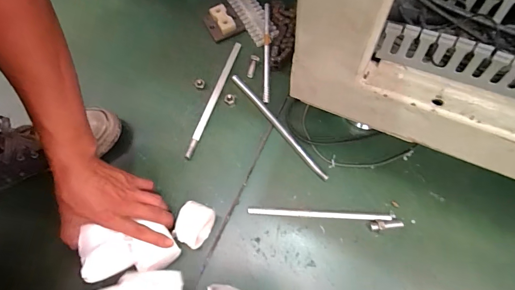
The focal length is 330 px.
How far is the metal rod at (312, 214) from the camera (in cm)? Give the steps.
Endpoints: (246, 210), (393, 217)
Actual size ≈ 23.0 cm
Size in pixels = √((393 − 246)² + (217 − 210)²) = 147 px
Depth = focal length × actual size / size in pixels = 330 × 23.0 / 147 = 51.6 cm
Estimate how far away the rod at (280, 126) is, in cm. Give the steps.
Endpoints: (233, 75), (326, 180)
Actual size ≈ 25.1 cm
Size in pixels = √((326 − 233)² + (180 − 75)²) = 140 px
Depth = focal length × actual size / size in pixels = 330 × 25.1 / 140 = 59.2 cm
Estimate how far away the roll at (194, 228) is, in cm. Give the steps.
Endpoints: (203, 204), (184, 243)
Actual size ≈ 6.7 cm
Size in pixels = √((203 − 184)² + (243 − 204)²) = 43 px
Depth = focal length × actual size / size in pixels = 330 × 6.7 / 43 = 51.4 cm
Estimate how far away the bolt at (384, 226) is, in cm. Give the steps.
Endpoints: (369, 227), (403, 223)
Actual size ≈ 5.3 cm
Size in pixels = √((403 − 369)² + (227 − 223)²) = 34 px
Depth = focal length × actual size / size in pixels = 330 × 5.3 / 34 = 51.4 cm
